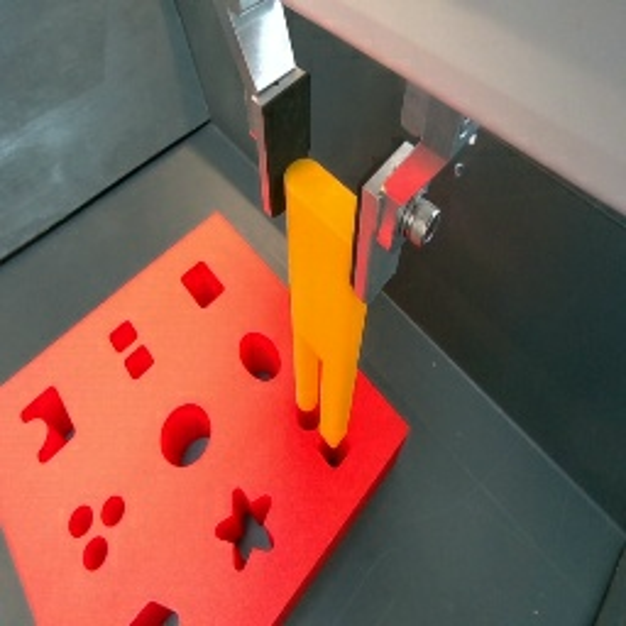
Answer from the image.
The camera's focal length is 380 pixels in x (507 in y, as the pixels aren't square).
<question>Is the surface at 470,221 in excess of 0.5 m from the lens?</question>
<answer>no</answer>
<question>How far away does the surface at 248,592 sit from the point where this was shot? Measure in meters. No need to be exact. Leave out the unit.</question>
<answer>0.23</answer>
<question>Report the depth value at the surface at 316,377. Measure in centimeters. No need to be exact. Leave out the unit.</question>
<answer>23</answer>
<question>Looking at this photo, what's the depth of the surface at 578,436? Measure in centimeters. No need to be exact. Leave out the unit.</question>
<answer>29</answer>
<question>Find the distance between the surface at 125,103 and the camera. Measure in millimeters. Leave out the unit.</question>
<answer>456</answer>
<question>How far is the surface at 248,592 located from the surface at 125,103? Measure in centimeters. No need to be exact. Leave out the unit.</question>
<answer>43</answer>
